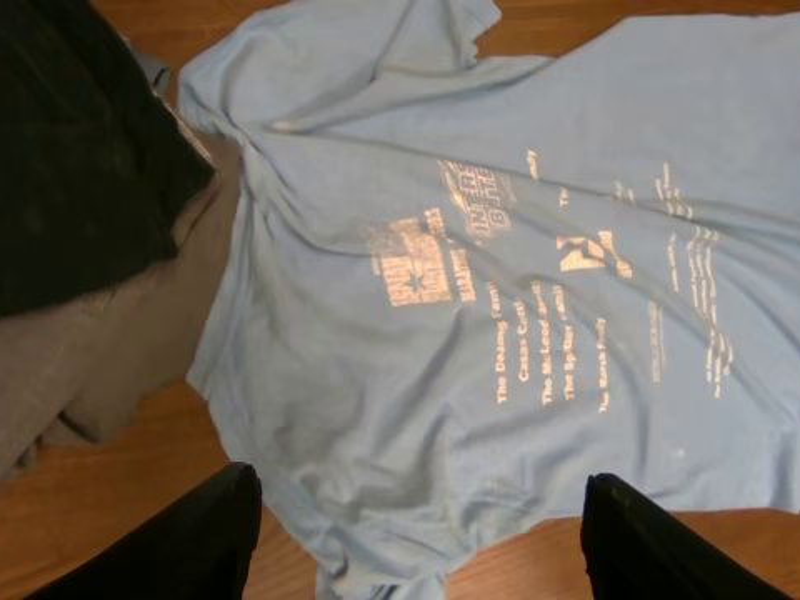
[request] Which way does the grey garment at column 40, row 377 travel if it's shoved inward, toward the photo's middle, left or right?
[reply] right
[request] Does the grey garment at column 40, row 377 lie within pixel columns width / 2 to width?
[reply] no
